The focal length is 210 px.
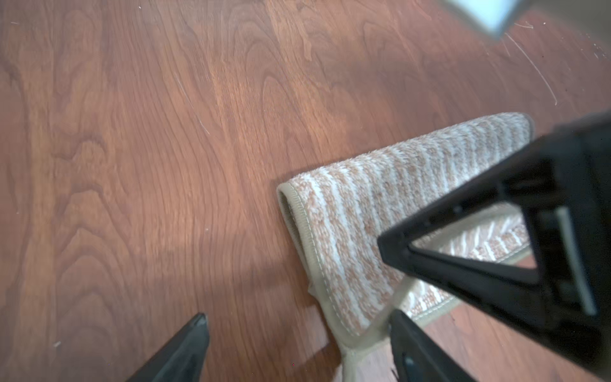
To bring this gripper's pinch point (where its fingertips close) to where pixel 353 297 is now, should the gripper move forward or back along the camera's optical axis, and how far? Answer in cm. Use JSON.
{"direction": "forward", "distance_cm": 3.5}

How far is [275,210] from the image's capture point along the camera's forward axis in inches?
5.88

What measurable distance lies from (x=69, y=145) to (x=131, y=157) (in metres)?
0.037

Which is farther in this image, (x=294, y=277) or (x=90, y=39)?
(x=90, y=39)

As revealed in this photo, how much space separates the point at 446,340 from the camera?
145 mm

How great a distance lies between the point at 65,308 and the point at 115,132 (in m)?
0.100

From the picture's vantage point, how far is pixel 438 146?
6.39 inches

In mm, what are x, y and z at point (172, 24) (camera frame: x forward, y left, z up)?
(181, 110, 135)

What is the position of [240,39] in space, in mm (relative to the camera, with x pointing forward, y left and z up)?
(190, 54, 130)

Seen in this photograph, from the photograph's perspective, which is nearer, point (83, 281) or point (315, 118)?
point (83, 281)

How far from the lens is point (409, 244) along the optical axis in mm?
108

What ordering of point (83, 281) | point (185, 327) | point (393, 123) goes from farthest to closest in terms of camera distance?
1. point (393, 123)
2. point (83, 281)
3. point (185, 327)

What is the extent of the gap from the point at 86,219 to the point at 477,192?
0.647ft

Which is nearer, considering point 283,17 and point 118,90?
point 118,90

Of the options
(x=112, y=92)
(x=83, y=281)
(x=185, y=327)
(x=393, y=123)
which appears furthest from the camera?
(x=393, y=123)

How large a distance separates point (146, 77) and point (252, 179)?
0.110 meters

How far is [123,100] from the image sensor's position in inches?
6.01

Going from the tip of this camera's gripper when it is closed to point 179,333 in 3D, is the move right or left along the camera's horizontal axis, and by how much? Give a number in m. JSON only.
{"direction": "left", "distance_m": 0.043}

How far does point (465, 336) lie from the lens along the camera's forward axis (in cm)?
14.9

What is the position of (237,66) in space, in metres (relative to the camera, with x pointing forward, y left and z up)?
(0.181, 0.054, 0.102)

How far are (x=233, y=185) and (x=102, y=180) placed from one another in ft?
0.257

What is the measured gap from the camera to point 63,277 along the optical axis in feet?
0.379

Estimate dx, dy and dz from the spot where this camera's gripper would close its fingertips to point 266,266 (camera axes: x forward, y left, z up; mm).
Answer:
(42, 23, 8)

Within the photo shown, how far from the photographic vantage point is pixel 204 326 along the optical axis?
85 millimetres

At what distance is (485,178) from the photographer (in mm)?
75

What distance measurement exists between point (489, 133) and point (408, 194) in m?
0.088

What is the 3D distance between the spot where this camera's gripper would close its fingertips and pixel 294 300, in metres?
0.040
